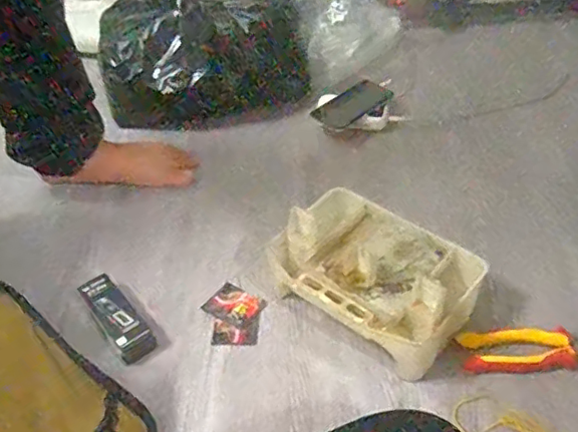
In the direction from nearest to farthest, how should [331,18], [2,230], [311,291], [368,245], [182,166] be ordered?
[311,291]
[368,245]
[2,230]
[182,166]
[331,18]

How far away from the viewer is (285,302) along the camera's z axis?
762 millimetres

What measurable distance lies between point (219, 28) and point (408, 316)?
2.162 feet

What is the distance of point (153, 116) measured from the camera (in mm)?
1030

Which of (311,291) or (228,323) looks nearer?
(311,291)

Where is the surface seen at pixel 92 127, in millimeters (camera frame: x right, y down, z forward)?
(-313, -140, 945)

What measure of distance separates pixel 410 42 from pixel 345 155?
38.2 centimetres

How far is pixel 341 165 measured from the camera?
99.8 centimetres

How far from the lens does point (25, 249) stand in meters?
0.871

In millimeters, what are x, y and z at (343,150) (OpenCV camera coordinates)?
(96, -114, 1014)

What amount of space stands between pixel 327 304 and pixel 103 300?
30.5 cm

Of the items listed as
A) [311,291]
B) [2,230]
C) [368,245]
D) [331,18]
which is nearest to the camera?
[311,291]

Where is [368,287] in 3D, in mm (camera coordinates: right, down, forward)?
(98, 88, 706)

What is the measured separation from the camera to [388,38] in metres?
1.248

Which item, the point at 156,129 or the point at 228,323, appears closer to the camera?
the point at 228,323

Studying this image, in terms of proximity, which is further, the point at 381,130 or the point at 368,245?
the point at 381,130

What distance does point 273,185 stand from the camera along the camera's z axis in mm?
972

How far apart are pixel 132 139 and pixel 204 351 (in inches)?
17.63

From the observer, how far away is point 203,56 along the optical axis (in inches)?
40.86

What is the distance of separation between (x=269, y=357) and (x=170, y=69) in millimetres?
568

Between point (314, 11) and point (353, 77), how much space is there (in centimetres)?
17.5

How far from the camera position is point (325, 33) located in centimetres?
115.0

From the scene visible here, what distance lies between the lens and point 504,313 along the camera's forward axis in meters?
0.747
